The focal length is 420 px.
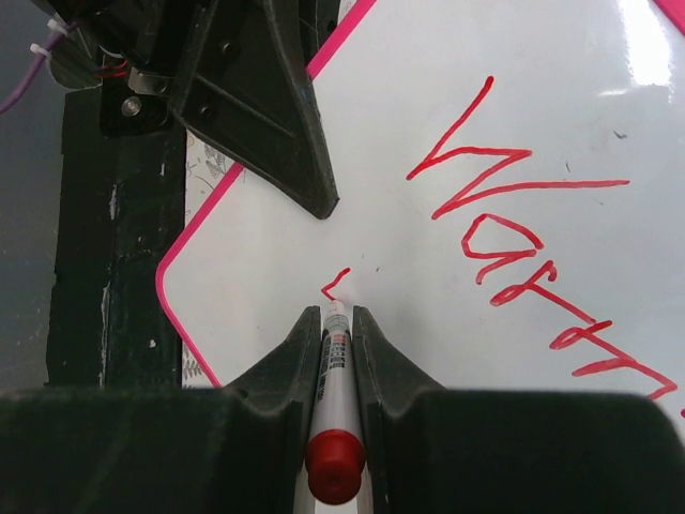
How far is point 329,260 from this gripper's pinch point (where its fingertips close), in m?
0.049

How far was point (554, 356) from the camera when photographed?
154 millimetres

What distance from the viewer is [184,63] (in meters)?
0.174

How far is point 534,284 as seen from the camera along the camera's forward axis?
15.2 cm

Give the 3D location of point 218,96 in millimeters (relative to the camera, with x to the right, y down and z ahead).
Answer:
(-54, -72, 183)

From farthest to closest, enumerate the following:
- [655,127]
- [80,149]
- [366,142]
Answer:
[80,149] → [366,142] → [655,127]

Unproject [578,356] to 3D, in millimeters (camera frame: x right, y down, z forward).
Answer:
(85, 34, 150)

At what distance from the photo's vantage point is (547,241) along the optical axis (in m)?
0.147

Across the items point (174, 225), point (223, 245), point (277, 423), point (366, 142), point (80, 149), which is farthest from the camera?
point (80, 149)

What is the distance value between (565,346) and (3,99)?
52.7 cm

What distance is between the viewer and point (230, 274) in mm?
227

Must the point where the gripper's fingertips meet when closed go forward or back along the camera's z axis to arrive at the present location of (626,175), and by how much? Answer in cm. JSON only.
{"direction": "back", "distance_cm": 1.8}

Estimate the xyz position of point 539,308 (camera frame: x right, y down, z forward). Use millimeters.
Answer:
(72, 17, 153)

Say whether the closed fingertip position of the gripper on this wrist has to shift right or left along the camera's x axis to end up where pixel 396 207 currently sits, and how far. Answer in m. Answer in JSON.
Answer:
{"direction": "right", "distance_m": 0.023}

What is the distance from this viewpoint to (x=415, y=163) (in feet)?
0.533

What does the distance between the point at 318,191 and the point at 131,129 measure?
11.13 inches

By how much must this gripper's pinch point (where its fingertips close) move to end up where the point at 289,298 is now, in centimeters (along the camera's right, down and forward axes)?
(-2.5, -0.1, 6.2)

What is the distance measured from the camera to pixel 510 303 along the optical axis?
0.158m

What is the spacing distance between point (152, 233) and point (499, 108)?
302 mm

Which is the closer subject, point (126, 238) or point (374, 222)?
point (374, 222)

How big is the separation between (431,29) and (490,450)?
15.2 centimetres

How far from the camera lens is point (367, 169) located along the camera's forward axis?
0.567ft

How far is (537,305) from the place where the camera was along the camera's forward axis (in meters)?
0.153

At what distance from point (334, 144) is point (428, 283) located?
0.070m

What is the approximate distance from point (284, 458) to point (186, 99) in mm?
166

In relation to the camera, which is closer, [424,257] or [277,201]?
[424,257]

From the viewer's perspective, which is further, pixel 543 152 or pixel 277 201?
pixel 277 201
